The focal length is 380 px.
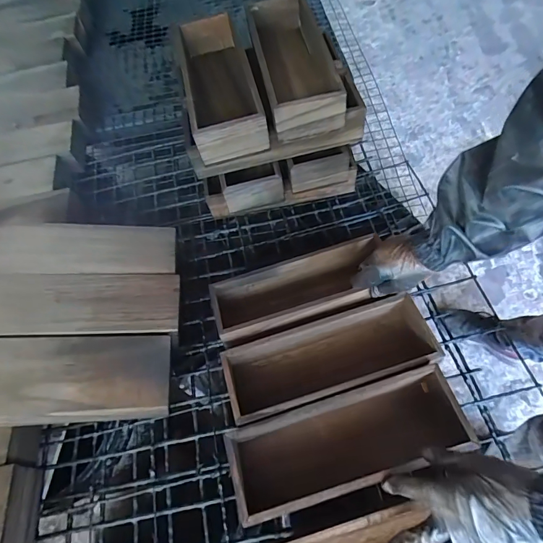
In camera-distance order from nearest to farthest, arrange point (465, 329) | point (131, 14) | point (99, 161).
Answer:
point (99, 161) → point (465, 329) → point (131, 14)

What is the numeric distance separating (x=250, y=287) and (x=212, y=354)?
0.124 metres

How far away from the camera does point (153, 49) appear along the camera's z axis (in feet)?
3.291

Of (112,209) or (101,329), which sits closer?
(101,329)

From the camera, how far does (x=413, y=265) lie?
468 millimetres

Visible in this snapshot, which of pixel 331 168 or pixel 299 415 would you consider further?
pixel 331 168

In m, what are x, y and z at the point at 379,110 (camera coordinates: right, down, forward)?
(0.424, -0.632, 1.484)

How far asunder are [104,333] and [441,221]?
46.6cm

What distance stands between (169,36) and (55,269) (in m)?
0.762

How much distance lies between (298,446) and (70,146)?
772mm

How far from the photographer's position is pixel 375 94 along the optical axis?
4.990 feet

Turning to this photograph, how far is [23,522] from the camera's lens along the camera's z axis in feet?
1.526

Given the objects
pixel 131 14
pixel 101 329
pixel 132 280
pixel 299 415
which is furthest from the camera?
pixel 131 14

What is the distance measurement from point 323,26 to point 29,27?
790 millimetres

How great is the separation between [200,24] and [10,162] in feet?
1.619

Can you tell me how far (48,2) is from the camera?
1.044 meters

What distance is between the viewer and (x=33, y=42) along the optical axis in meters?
0.988

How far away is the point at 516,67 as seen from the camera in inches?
57.84

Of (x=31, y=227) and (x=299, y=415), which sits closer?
(x=299, y=415)

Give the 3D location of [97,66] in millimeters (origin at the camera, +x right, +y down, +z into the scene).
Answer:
(-446, -525, 968)

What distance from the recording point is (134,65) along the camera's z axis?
0.980 metres

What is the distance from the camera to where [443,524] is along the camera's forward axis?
35.4 cm

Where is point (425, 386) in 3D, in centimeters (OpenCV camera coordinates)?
(20.8, 15.5, 51.2)
